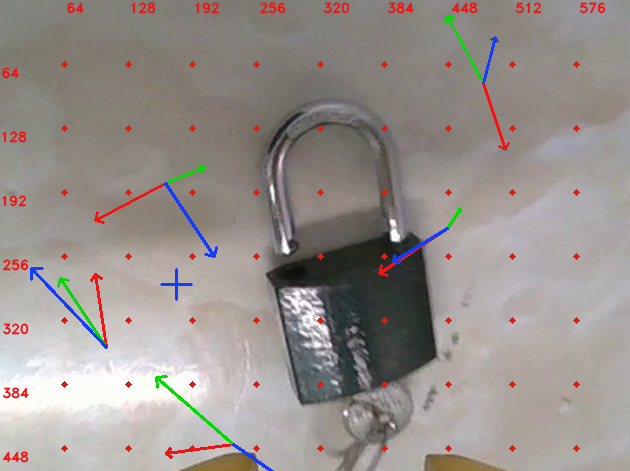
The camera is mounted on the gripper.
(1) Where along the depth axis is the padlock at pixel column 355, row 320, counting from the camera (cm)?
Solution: The depth is 13.0 cm.
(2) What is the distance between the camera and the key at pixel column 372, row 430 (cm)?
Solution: The key at pixel column 372, row 430 sits about 15.4 cm away.
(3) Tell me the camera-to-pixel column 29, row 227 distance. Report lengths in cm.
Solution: Somewhere near 12.1 cm.
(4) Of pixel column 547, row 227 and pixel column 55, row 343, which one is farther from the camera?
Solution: I'd go with pixel column 547, row 227.
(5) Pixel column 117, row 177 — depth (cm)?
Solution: It's 12.2 cm away.
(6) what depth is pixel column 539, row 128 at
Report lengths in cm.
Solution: Pixel column 539, row 128 sits about 14.1 cm away.
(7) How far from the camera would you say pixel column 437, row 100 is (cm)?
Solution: 13.3 cm from the camera.
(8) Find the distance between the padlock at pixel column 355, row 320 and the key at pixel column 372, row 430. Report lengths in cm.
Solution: Best guess: 3.9 cm.
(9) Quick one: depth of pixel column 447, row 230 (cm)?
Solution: 14.3 cm.
